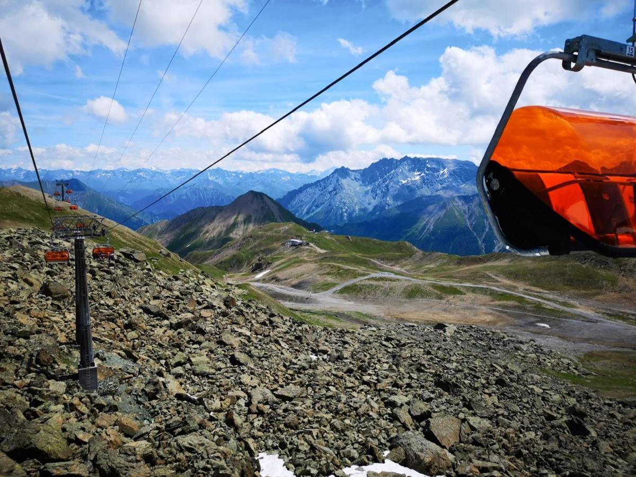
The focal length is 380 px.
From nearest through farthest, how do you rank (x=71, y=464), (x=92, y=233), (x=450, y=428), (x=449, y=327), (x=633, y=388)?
(x=71, y=464) < (x=450, y=428) < (x=92, y=233) < (x=633, y=388) < (x=449, y=327)

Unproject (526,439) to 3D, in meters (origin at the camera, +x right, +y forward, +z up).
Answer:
(13.88, 25.53, -13.39)

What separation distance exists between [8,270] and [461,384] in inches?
1464

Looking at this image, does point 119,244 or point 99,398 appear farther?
point 119,244

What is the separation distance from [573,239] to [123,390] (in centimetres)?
2142

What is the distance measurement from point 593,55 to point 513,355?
182ft

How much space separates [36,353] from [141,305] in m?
12.7

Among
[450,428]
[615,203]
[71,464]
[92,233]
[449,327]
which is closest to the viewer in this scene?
[615,203]

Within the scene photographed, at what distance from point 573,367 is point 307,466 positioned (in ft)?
149

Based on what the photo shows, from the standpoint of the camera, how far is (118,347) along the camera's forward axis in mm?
24016

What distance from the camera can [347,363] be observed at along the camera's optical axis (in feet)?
112

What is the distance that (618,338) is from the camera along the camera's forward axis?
64.9 metres

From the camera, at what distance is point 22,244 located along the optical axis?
35250mm

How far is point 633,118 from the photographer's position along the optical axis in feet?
20.3

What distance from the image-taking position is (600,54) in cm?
527

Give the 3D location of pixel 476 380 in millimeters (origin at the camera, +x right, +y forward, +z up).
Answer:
(14977, 36188, -13427)

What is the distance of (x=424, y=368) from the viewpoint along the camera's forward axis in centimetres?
3678

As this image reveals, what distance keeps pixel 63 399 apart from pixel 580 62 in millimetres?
21621

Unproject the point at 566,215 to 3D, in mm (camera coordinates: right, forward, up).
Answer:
(3670, 5656, 340)

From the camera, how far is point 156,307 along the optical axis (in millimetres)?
32062

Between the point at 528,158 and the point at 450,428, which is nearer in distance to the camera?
the point at 528,158

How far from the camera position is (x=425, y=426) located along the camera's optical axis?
78.2 feet

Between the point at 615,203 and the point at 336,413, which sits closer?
the point at 615,203
